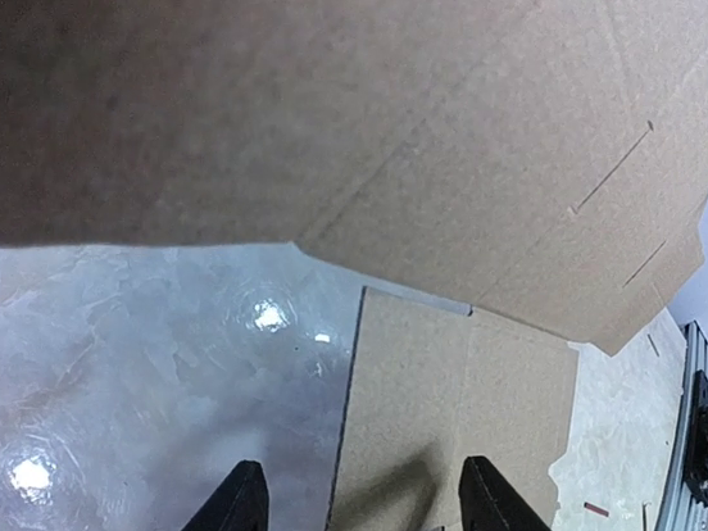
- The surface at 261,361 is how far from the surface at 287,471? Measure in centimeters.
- 5 centimeters
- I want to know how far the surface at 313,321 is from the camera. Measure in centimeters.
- 24 centimeters
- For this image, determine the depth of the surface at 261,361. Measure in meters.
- 0.21 meters
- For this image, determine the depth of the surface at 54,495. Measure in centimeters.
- 13 centimeters
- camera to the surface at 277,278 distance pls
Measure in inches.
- 9 inches
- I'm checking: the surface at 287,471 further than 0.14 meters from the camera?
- yes
